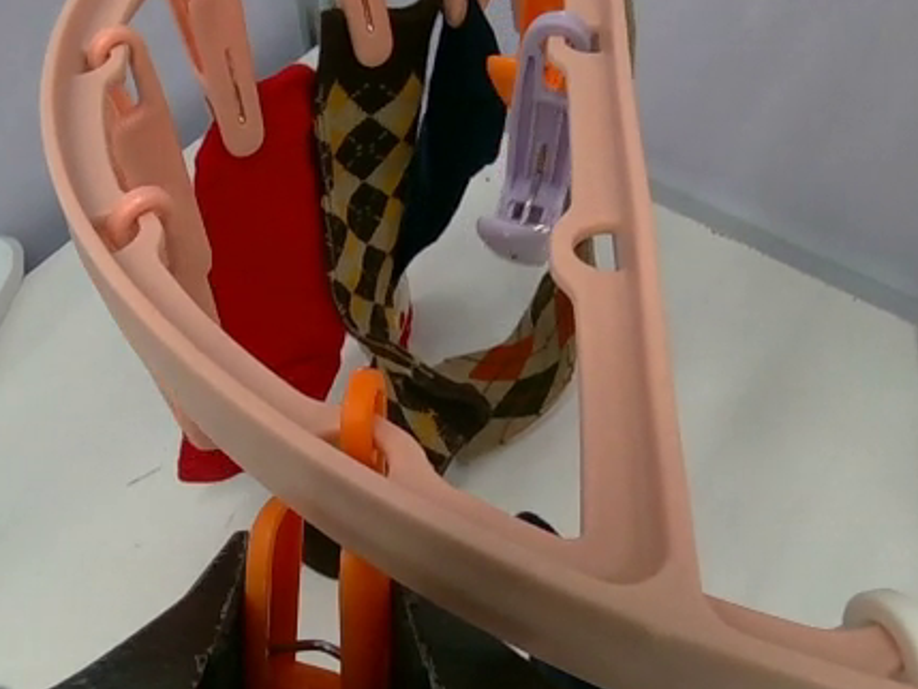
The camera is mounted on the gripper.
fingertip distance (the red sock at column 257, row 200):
183 millimetres
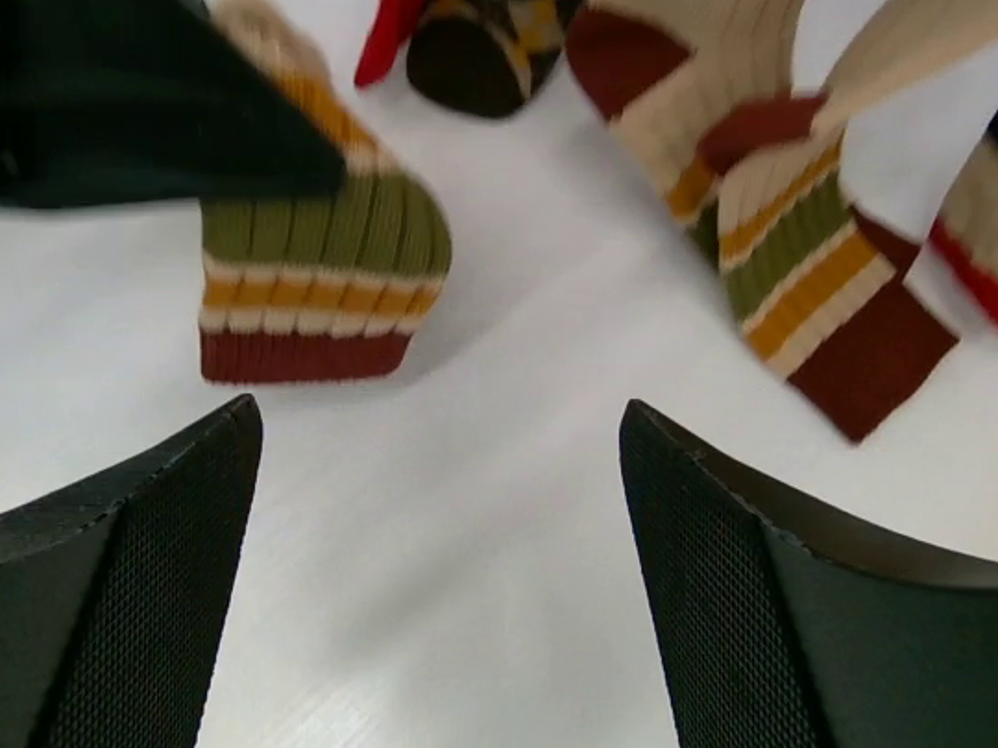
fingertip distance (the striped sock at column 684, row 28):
180 millimetres
